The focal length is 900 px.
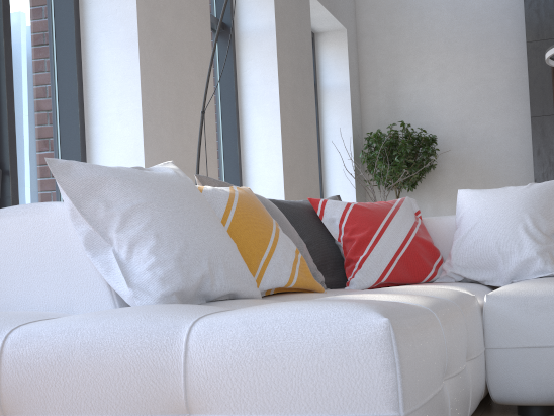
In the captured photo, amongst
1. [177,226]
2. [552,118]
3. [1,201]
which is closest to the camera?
[177,226]

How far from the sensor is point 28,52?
183 inches

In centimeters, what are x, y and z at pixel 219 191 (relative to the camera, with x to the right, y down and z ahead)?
(-18, -5, 283)

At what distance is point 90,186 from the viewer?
231 centimetres

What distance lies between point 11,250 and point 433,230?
1951mm

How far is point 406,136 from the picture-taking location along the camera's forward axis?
354 inches

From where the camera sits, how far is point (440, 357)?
1.93m

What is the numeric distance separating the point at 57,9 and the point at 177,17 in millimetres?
713

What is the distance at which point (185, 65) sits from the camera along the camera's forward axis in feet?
17.5

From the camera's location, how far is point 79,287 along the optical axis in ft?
7.73

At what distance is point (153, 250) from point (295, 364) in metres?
0.76

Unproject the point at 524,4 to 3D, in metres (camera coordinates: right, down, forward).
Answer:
(2.41, -1.97, 8.78)

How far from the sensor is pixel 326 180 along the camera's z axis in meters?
9.19

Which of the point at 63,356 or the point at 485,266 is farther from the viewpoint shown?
the point at 485,266

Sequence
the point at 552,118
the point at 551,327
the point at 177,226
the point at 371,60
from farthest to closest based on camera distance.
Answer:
the point at 371,60, the point at 552,118, the point at 551,327, the point at 177,226

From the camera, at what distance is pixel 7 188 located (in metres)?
4.19

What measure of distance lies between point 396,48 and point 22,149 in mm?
5752

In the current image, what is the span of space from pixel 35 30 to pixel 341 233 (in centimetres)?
213

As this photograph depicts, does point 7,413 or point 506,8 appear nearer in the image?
point 7,413

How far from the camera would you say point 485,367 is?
2.81m

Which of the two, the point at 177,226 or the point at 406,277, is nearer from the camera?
the point at 177,226

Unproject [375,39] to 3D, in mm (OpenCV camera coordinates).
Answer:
(1046, -1771, 9579)

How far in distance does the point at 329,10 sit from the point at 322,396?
7.37 metres
